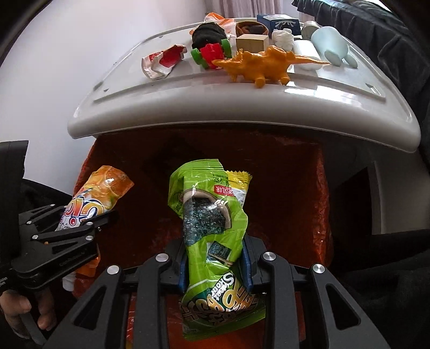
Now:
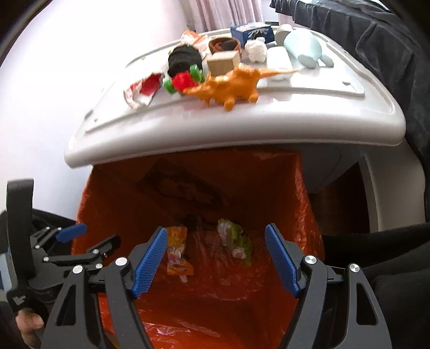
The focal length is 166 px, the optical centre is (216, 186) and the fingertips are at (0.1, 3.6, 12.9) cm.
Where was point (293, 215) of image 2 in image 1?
[313, 206]
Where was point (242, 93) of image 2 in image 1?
[272, 74]
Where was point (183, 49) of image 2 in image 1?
[209, 26]
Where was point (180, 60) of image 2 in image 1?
[207, 35]
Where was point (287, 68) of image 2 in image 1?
[317, 59]
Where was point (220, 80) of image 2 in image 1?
[255, 55]
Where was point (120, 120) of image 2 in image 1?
[134, 90]
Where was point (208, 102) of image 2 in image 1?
[236, 78]
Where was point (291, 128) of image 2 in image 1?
[320, 116]
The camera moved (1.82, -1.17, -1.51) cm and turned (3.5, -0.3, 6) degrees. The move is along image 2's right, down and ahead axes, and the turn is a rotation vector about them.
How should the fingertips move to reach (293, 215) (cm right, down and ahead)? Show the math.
In image 1: (313, 206)
Lens distortion: too large to triangulate
Depth by eye: about 16.0 cm
Right of the camera: about 8.2 cm
Down from the camera: about 3.1 cm
From the fingertips = (right, down, depth) - fingertips = (8.2, 3.1, 16.0) - (0.1, 3.6, 12.9) = (8.1, -0.5, 3.1) cm
Between the fingers? no
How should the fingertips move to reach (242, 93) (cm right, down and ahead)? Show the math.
In image 1: (272, 74)
Lens distortion: too large to triangulate
Depth by eye: about 15.0 cm
Right of the camera: about 2.7 cm
Down from the camera: about -9.5 cm
From the fingertips = (right, down, depth) - fingertips = (2.7, -9.5, 15.0) - (0.1, 3.6, 12.9) = (2.6, -13.1, 2.1) cm
Between the fingers? no
